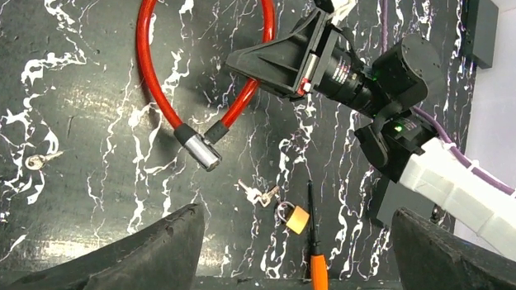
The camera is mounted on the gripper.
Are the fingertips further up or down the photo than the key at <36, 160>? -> down
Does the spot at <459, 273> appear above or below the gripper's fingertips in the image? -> below
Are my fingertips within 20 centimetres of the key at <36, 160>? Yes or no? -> no
